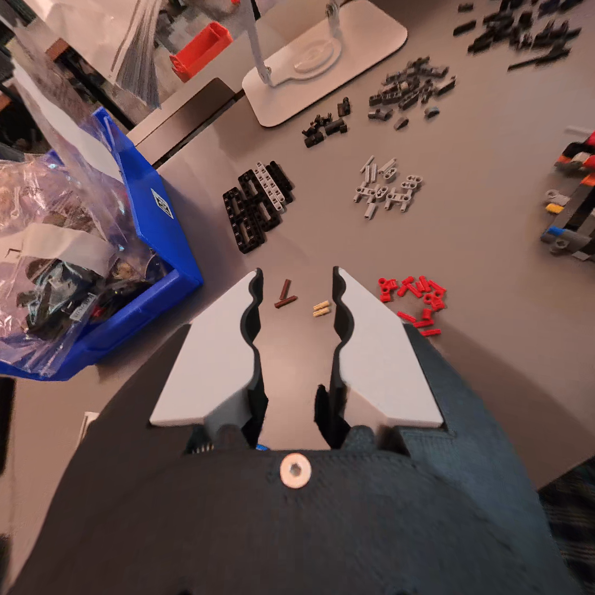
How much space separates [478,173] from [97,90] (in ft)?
6.799

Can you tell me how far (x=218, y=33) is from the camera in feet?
5.677

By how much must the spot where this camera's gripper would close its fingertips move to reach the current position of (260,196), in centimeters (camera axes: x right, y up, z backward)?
(-4.8, 11.3, -16.5)

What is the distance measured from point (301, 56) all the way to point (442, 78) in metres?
0.216

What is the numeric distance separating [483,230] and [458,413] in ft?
0.718

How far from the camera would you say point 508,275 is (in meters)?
0.203

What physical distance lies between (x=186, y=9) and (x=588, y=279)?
430.4 centimetres

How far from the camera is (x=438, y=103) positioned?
28.1cm

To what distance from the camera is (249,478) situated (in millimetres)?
48

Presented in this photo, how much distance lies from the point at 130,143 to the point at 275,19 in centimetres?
36.9

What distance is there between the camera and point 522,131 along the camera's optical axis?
23.8 cm

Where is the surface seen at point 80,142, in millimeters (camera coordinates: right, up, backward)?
(-197, 141, -227)

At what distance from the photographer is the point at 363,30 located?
0.363 m

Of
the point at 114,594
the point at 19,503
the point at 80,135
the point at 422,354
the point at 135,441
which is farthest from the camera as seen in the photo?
the point at 19,503

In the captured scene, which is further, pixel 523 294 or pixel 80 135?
pixel 80 135

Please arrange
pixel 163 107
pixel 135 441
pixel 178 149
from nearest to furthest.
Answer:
pixel 135 441 < pixel 178 149 < pixel 163 107

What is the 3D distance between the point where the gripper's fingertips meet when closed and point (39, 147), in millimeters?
2085

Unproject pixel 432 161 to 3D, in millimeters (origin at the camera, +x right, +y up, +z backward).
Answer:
(140, 141, -260)

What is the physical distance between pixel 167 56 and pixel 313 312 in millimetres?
3556

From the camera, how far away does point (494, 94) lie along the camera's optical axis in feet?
0.855

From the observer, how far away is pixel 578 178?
0.684 ft

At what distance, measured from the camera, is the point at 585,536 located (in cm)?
17.1

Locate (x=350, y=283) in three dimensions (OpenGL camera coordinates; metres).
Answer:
(0.025, 0.007, -0.118)

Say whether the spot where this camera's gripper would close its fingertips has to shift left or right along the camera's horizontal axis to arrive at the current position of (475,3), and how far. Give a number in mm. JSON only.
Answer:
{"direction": "right", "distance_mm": 221}

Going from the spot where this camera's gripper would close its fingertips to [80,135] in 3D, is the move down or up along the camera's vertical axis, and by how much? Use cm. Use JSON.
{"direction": "up", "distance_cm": 13.4}

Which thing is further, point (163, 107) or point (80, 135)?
point (163, 107)

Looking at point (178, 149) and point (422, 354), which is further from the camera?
point (178, 149)
